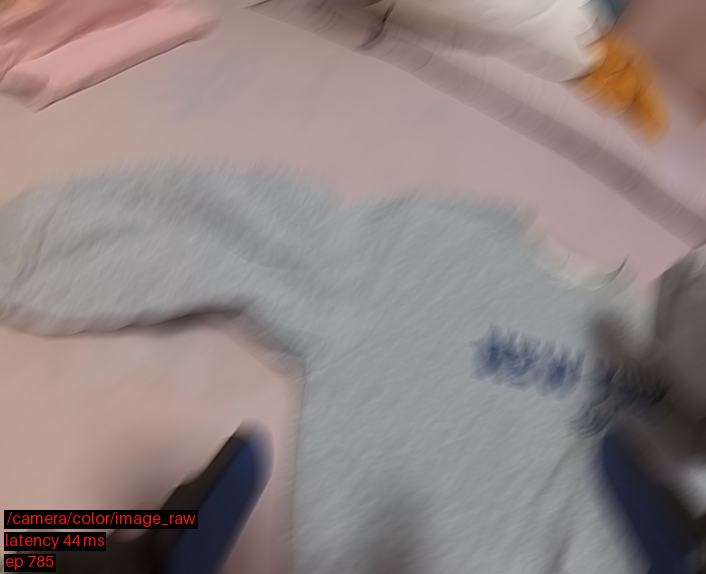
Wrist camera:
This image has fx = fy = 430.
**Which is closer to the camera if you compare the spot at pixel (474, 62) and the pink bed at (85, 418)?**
the pink bed at (85, 418)

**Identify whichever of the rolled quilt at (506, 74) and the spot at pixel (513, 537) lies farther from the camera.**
the rolled quilt at (506, 74)

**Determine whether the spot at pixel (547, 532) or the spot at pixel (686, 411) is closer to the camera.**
the spot at pixel (547, 532)

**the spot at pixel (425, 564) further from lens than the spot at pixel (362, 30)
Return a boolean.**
false

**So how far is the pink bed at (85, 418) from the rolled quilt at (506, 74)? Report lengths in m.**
0.652 m

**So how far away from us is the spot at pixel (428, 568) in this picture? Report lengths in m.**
0.188 m

